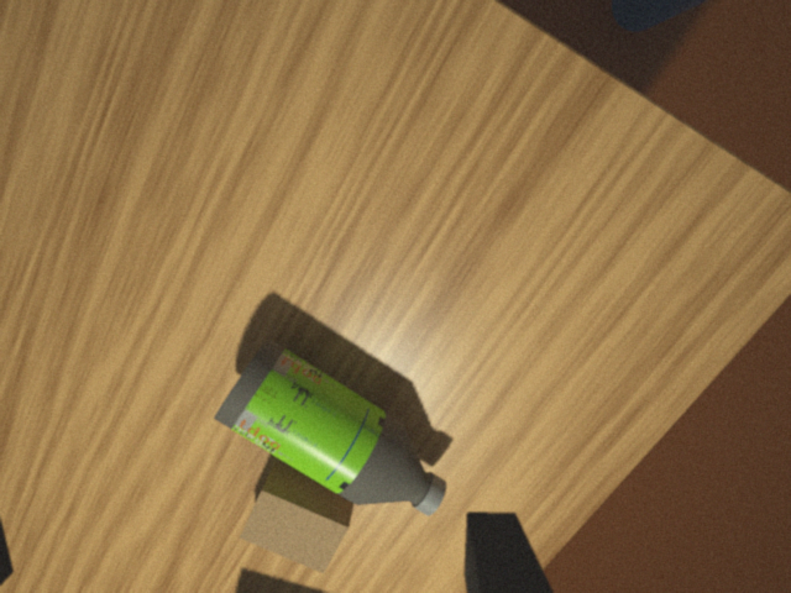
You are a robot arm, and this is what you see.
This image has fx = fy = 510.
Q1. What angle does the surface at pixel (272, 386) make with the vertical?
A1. 46°.

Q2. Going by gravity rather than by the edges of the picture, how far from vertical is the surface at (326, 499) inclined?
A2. 0°.

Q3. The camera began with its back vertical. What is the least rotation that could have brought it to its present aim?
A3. 71°.

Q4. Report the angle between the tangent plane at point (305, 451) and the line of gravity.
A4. 88°.

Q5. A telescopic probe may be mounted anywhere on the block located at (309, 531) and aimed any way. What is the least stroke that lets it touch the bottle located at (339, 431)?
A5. 31 millimeters.

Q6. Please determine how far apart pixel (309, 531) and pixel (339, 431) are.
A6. 116 millimeters.

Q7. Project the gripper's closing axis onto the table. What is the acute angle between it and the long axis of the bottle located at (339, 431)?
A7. 34°.

